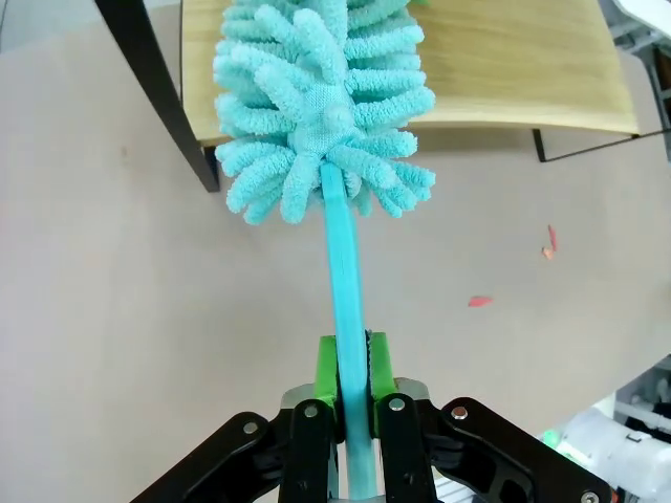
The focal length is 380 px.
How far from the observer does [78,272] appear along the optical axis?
0.32 meters

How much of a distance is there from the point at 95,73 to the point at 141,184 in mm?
140

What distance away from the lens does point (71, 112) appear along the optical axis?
305mm

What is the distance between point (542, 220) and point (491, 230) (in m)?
0.09

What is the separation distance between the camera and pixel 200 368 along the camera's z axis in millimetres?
349

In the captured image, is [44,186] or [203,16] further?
[44,186]

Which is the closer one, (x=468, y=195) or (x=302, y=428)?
(x=302, y=428)

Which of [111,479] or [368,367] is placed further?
[111,479]

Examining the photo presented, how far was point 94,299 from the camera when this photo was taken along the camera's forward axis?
1.056ft

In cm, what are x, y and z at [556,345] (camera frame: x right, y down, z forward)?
(30.1, 12.1, 45.4)

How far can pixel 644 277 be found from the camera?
0.51 m

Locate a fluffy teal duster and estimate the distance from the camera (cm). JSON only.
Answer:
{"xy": [315, 105], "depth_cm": 11.0}

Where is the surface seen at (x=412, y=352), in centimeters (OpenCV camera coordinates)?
(8.3, 10.4, 40.1)

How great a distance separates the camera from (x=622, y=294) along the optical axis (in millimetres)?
490

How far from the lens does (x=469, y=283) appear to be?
41.5 cm

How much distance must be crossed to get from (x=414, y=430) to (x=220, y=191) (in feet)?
1.01

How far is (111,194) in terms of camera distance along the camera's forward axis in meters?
0.32

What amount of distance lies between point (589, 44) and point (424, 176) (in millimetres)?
295
